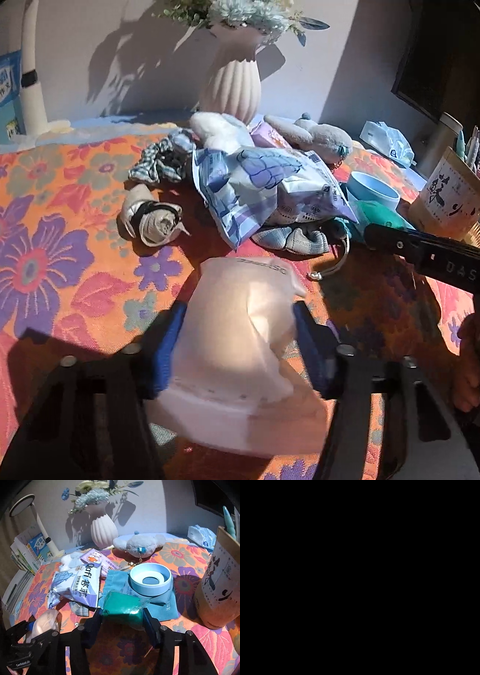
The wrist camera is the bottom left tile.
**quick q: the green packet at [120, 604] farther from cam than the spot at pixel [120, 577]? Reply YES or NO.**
NO

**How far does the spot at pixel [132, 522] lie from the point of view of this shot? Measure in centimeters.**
32.5 centimeters

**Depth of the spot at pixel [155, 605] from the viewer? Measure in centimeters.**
12.6 centimeters

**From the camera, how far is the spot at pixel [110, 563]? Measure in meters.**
0.194 meters

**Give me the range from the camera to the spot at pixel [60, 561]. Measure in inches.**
13.6 inches

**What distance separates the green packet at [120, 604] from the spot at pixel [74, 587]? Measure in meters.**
0.071 meters

